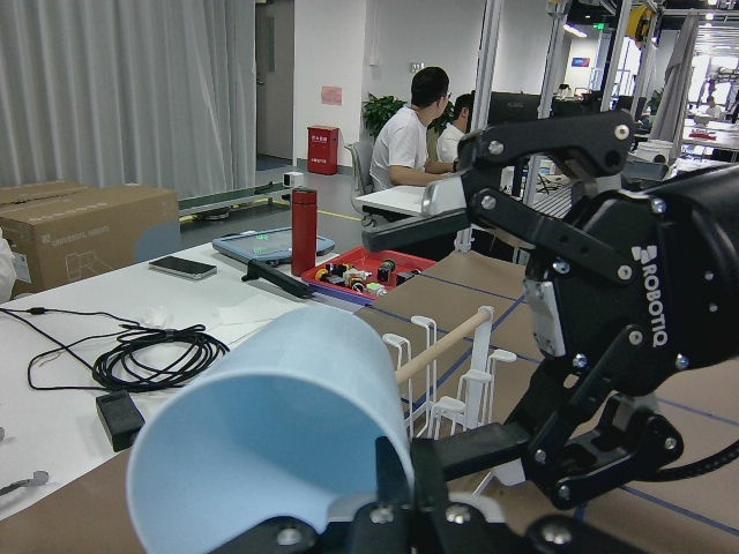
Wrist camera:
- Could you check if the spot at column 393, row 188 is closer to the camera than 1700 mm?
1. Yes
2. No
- 2. No
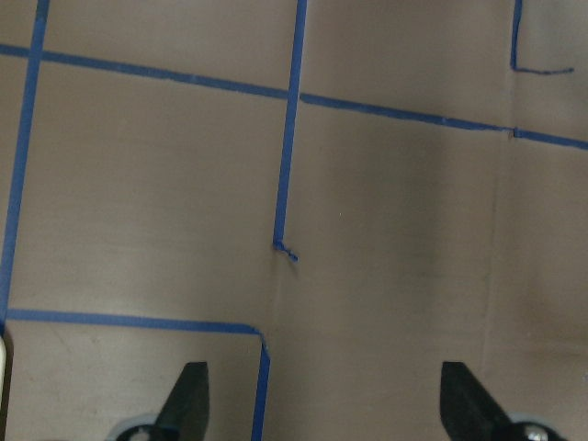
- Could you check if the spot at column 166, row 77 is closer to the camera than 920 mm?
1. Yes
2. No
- 1. Yes
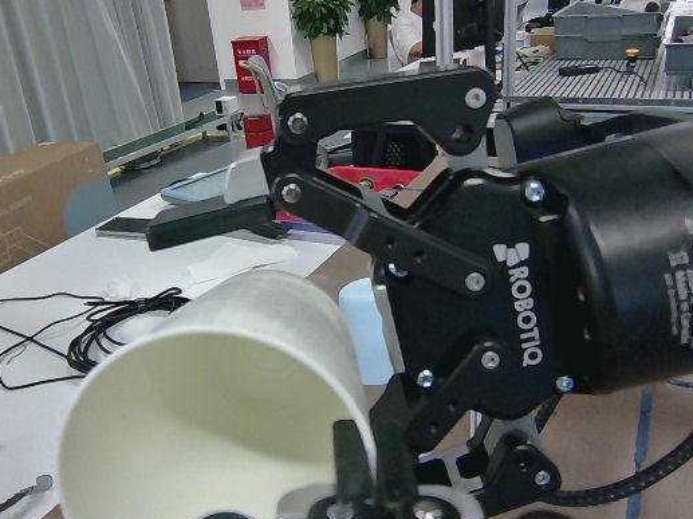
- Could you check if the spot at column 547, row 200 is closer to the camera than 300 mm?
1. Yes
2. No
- 1. Yes
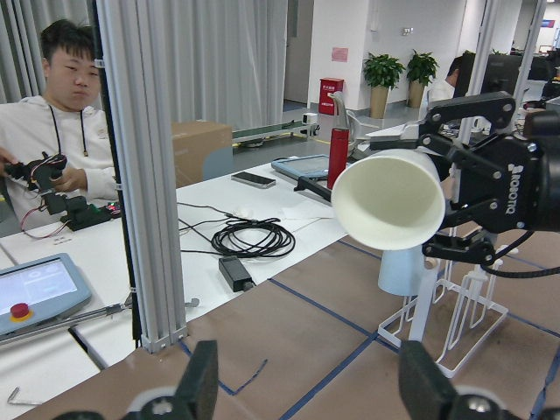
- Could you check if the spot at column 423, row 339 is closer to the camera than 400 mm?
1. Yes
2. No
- 2. No
